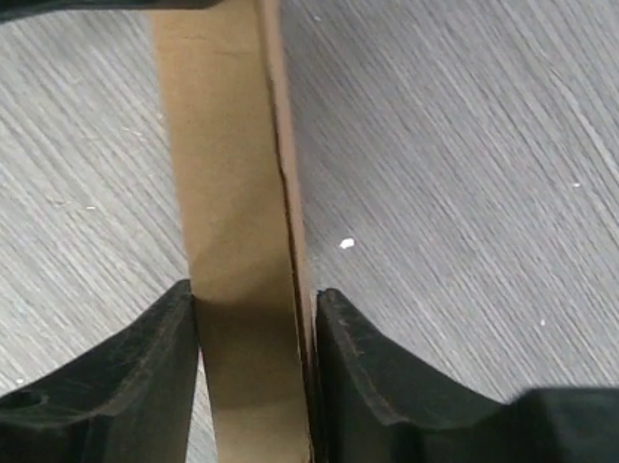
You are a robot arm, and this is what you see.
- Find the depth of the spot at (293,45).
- I'd say 19.0 cm.
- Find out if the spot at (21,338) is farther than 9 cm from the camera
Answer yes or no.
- yes
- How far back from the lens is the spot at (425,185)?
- Depth: 20.7 cm.
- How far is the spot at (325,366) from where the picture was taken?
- I'd estimate 12.8 cm.
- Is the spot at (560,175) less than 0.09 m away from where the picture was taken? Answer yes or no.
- no
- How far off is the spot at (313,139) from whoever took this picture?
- 19.9 cm.
